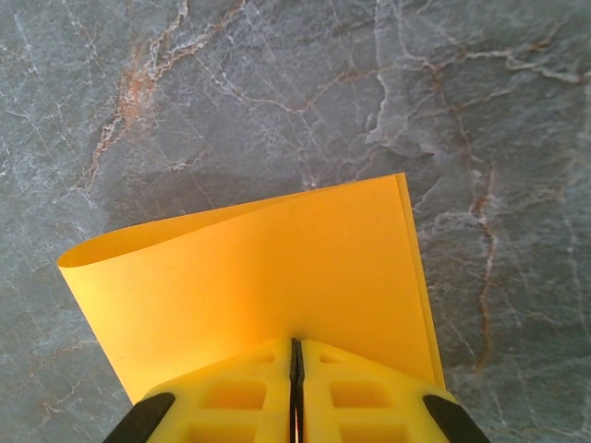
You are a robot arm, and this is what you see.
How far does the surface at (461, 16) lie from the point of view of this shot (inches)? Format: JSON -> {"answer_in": 2.3}
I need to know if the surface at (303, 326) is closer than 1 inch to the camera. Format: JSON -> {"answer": false}
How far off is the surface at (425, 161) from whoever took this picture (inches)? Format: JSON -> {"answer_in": 2.7}
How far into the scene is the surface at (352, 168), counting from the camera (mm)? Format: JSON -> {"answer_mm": 74}
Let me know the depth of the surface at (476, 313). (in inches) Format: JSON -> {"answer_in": 2.8}
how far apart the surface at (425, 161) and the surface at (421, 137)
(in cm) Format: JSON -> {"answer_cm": 0.5}
